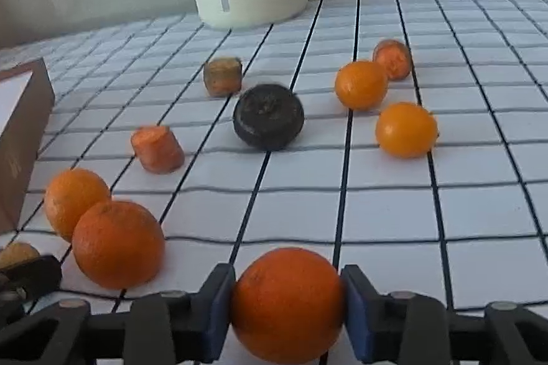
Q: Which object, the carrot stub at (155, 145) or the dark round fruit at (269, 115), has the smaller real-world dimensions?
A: the carrot stub
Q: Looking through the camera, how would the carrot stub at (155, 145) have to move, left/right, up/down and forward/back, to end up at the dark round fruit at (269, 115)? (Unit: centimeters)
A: 6.7 cm to the right; 1.8 cm up; 0.6 cm forward
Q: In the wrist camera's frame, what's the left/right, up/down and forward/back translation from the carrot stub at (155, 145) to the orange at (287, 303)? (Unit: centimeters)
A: 7.9 cm to the right; 4.7 cm down; 15.1 cm back
